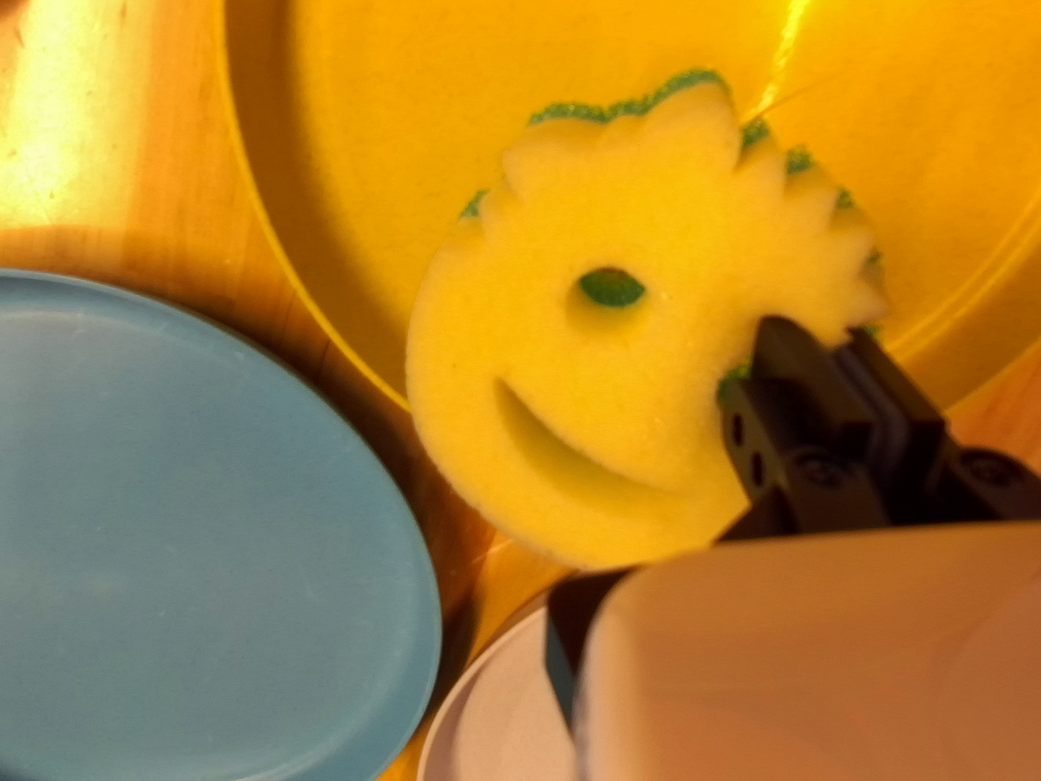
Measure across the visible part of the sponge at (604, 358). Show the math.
True span: about 9.1 cm
Opposite edges: (490, 521), (756, 144)
Span in pixels = sqrt((756 - 490)^2 + (521 - 144)^2) = 461 px
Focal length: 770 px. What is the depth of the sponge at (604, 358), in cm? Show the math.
Distance from the camera = focal length * true span / span in pixels = 770 * 9.1 / 461 = 15.2 cm
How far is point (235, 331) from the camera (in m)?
0.226
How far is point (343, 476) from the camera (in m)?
0.266
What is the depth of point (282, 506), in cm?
27.1
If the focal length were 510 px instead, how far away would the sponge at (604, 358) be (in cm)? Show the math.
Distance from the camera = focal length * true span / span in pixels = 510 * 9.1 / 461 = 10.1 cm
